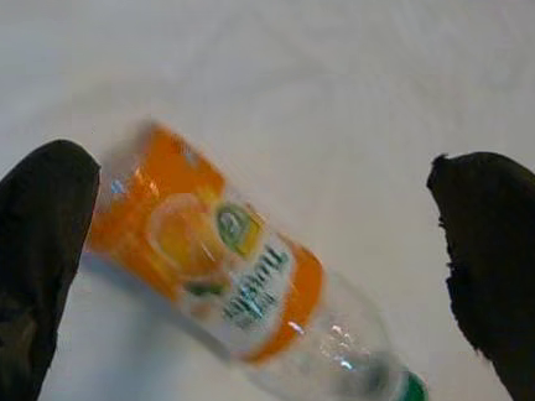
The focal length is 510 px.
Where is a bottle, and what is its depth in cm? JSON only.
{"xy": [230, 275], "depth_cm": 19.1}
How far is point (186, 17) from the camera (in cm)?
30.2
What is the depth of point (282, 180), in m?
0.290
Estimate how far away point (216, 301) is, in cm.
19.0
